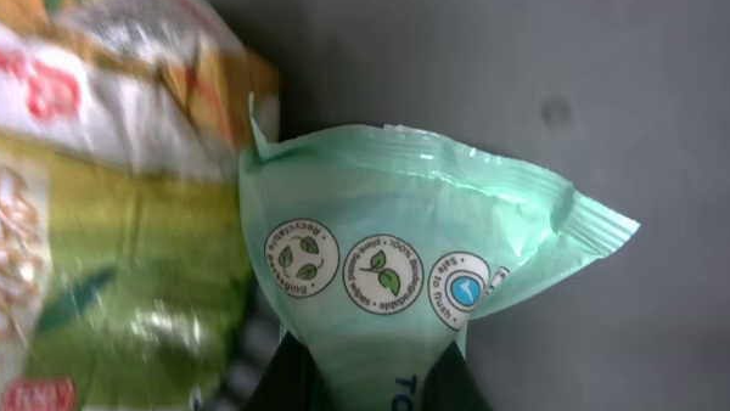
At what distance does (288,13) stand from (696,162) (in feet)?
0.361

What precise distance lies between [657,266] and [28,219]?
0.475 feet

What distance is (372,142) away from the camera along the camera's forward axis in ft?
0.318

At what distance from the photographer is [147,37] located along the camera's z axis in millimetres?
77

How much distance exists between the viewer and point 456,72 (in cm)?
10.1

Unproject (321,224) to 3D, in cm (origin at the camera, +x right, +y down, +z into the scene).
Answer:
(-1.0, 0.4, 9.0)

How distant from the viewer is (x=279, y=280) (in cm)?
8.7

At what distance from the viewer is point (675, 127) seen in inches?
3.77

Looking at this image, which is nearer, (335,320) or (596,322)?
(335,320)

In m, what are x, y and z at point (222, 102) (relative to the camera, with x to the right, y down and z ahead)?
(-0.030, -0.022, 0.083)

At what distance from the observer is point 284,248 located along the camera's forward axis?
8.9 cm

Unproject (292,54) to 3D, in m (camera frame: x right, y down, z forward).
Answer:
(-0.020, -0.042, 0.108)

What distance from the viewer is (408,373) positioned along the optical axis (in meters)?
0.068

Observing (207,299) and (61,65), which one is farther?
(207,299)

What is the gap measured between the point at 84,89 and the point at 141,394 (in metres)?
0.072

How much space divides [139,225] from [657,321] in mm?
130

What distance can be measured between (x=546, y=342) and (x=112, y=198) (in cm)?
11.2

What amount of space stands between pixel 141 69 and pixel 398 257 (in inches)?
2.52

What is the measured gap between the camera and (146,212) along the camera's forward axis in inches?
3.32

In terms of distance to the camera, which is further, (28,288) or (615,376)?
(615,376)

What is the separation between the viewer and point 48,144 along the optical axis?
7.3 centimetres
